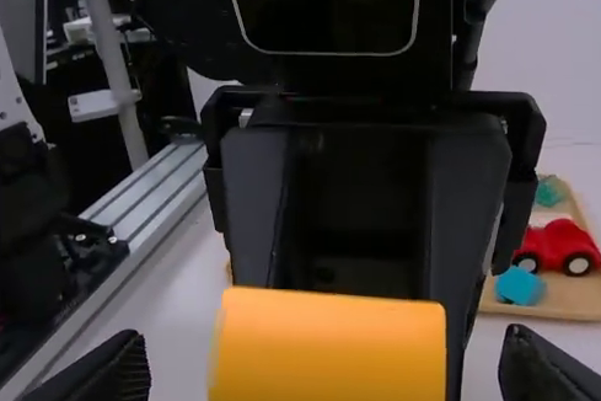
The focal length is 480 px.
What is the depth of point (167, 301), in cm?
49.2
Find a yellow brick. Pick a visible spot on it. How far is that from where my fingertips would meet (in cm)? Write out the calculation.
Where the fingertips would meet: pixel (322, 353), depth ≈ 9.5 cm
Yellow brick: pixel (329, 380), depth ≈ 6.2 cm
Forward = object depth − fingertip depth = 6.2 − 9.5 = -3.3 cm
Right of the fingertips ≈ 0.1 cm
Down from the fingertips ≈ -0.9 cm
Total distance = √(forward² + right² + down²) = √((-3.3)² + 0.1² + (-0.9)²) = 3.4 cm
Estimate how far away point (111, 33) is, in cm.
102.2
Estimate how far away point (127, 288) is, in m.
0.506
